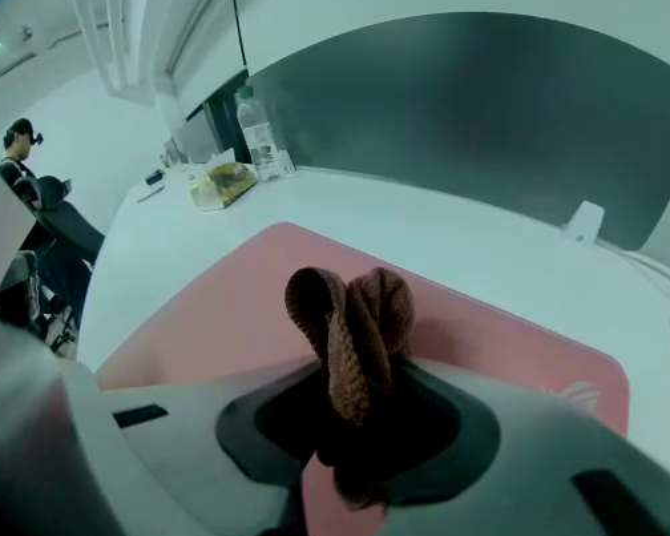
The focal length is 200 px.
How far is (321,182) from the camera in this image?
389 mm

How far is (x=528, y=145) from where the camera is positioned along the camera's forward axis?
146 mm

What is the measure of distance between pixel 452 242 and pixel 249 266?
9.59 inches

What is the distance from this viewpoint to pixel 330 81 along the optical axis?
0.844 feet

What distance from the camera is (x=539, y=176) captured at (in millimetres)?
158

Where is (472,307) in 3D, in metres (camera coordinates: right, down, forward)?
(0.116, 0.036, 0.147)

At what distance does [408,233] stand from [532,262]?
0.15 meters

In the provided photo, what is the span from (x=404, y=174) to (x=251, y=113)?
1.138 feet

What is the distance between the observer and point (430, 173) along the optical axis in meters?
0.27

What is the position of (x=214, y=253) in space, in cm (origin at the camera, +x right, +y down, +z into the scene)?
(-18.0, -1.9, 28.3)

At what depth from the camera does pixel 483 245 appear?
0.626 ft

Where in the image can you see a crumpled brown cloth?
(351, 331)

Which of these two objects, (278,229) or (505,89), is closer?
(505,89)

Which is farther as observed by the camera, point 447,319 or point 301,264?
point 301,264

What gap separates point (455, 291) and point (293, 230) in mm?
217

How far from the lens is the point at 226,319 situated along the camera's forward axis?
0.19 m

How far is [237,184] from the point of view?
42.4 centimetres

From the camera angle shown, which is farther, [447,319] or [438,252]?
[438,252]
